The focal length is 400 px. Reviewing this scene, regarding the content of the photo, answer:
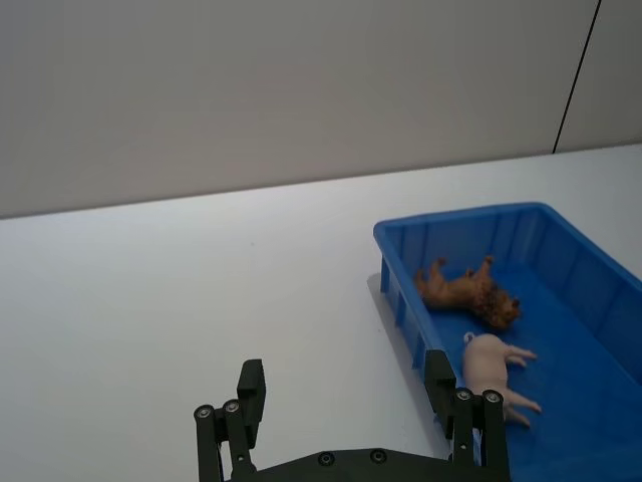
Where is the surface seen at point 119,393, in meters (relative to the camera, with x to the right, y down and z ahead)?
(-0.155, 0.121, 0.300)

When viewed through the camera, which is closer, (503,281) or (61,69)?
(503,281)

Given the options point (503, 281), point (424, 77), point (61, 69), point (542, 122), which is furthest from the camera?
point (542, 122)

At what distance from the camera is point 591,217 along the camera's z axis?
491 millimetres

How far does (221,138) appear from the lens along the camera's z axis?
0.525 metres

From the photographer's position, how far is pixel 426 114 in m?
0.565

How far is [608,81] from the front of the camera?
1.934 ft

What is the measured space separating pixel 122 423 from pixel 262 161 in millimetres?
369

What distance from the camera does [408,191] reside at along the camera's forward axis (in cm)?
55.2

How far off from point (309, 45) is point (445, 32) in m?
0.179

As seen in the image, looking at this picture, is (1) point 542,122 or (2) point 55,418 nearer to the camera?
(2) point 55,418

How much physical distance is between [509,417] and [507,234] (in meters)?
0.176

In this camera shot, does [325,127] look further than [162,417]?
Yes

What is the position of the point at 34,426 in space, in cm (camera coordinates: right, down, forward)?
(-20.5, 13.6, 27.9)

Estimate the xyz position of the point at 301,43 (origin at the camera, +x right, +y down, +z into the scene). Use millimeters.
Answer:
(-26, -233, 480)

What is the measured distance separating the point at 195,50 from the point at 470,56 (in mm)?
357

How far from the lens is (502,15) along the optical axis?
1.664ft

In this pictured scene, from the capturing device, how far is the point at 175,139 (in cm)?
51.3

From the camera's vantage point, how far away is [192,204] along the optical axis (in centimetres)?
53.0

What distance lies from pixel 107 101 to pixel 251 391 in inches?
17.40

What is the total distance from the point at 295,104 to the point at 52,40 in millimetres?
277

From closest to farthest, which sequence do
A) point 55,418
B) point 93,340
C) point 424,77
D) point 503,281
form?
1. point 55,418
2. point 93,340
3. point 503,281
4. point 424,77

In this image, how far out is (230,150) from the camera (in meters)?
0.536
